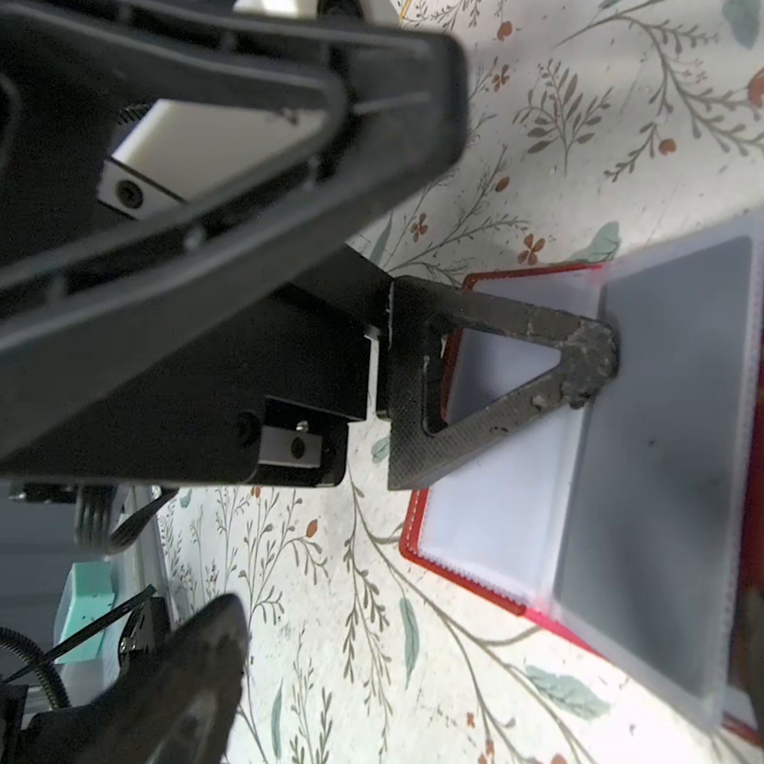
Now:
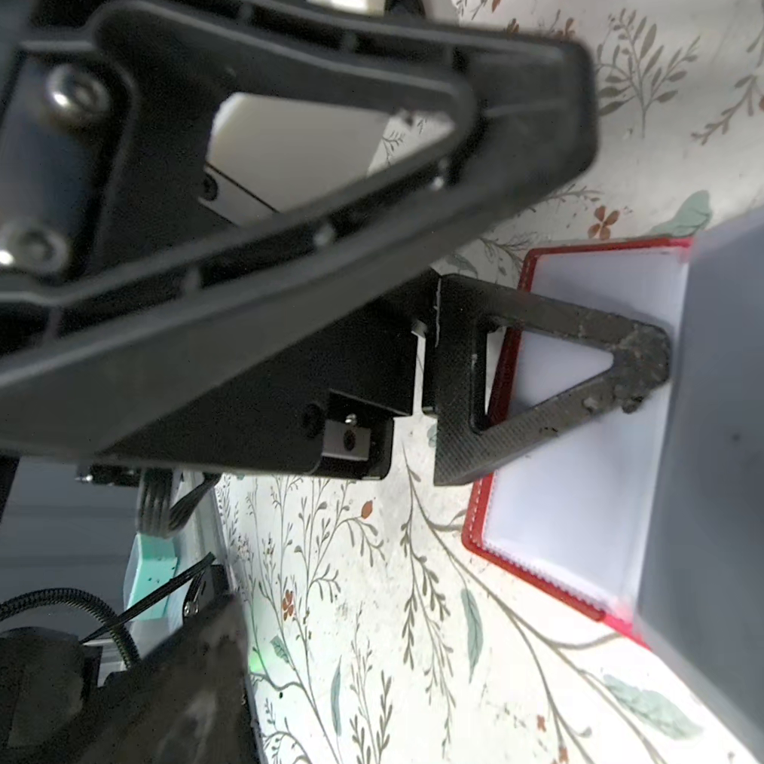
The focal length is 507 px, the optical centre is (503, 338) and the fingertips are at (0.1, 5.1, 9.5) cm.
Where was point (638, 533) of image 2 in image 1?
[555, 530]
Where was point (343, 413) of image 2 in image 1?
[291, 420]
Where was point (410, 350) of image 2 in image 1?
[362, 354]
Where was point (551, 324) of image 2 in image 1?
[500, 323]
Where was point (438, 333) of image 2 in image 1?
[390, 336]
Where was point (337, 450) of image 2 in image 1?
[281, 458]
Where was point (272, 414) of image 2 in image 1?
[204, 420]
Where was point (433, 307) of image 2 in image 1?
[385, 310]
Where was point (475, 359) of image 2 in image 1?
[428, 361]
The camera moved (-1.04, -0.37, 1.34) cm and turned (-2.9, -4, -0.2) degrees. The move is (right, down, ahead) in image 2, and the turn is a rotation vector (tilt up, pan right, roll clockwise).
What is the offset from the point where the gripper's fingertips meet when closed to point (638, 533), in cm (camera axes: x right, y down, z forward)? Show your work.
In image 1: (555, 530)
Lens distortion: small
Without the rotation = (555, 530) rotated by (2.9, 4, 0.2) degrees = (589, 503)
Disparity in x = 589 - 638 = -49 px
Pixels from centre = 589 - 503 = 86 px
Depth = (focal length * move right - pixels from centre * move ahead) / disparity = (507 * (-1.04) - 86 * 1.34) / (-49) = (-527.28 - 115.24) / (-49) = -642.52 / (-49) = 13.1 cm
Right of the camera ~ 3.5 cm
Down from the camera ~ 4.7 cm
Offset = (right, down, depth) - fingertips = (3.5, 4.7, 13.1) - (0.1, 5.1, 9.5) = (3.4, -0.4, 3.6) cm
Between the fingers? no
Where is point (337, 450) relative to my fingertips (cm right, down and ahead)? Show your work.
In image 1: (281, 458)
Lens distortion: small
Without the rotation = (281, 458) rotated by (2.9, 4, 0.2) degrees = (324, 428)
Disparity in y = 428 - 450 = -22 px
Pixels from centre = 428 - 338 = 90 px
Depth = (focal length * move down - pixels from centre * move ahead) / disparity = (507 * (-0.37) - 90 * 1.34) / (-22) = (-187.59 - 120.6) / (-22) = -308.19 / (-22) = 14.0 cm
Right of the camera ~ -4.6 cm
Down from the camera ~ 2.9 cm
Offset = (right, down, depth) - fingertips = (-4.6, 2.9, 14.0) - (0.1, 5.1, 9.5) = (-4.7, -2.2, 4.5) cm
Between the fingers? no
